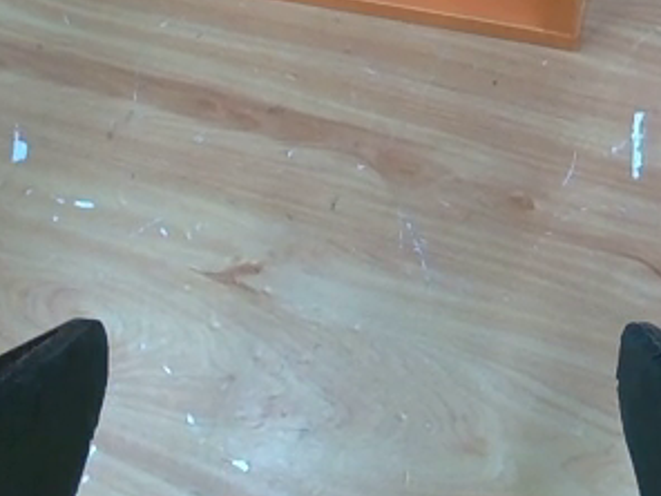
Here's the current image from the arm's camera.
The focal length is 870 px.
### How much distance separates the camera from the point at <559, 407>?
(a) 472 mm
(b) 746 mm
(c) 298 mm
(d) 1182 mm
(c) 298 mm

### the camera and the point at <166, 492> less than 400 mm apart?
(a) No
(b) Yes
(b) Yes

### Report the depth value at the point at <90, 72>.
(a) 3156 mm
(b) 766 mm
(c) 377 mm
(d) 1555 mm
(c) 377 mm

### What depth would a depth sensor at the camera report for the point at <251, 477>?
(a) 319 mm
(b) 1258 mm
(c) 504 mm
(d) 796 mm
(a) 319 mm

